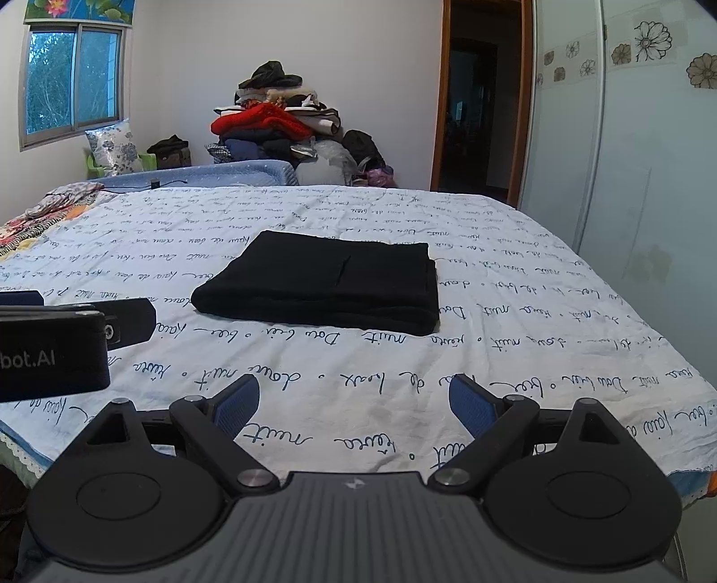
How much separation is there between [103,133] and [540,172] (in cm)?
288.6

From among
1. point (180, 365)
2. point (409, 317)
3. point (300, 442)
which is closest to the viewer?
point (300, 442)

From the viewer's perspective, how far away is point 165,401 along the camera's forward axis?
0.771 feet

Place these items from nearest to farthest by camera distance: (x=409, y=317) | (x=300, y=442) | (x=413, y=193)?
(x=300, y=442)
(x=409, y=317)
(x=413, y=193)

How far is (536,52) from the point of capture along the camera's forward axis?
1.146 m

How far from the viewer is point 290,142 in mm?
2068

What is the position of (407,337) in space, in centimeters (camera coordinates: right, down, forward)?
(4.9, 3.4, 32.5)

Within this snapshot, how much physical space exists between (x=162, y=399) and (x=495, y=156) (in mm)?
4251

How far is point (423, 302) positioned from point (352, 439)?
0.189 meters

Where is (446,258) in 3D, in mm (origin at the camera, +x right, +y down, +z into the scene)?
(136, -68, 502)

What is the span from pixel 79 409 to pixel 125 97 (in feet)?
10.407

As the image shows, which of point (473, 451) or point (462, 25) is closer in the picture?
point (473, 451)

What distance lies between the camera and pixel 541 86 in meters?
1.173

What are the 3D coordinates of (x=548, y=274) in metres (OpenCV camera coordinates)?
(0.301, -0.044, 0.468)

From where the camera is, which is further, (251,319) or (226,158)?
(226,158)

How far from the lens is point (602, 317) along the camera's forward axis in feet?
1.162

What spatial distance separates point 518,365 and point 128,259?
23.09 inches

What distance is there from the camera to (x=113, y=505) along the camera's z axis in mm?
40

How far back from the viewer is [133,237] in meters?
0.560

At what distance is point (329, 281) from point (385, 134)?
2.502 m

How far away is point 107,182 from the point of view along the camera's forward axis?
52.54 inches

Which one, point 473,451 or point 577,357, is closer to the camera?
point 473,451

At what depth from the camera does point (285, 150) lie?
2.015 metres
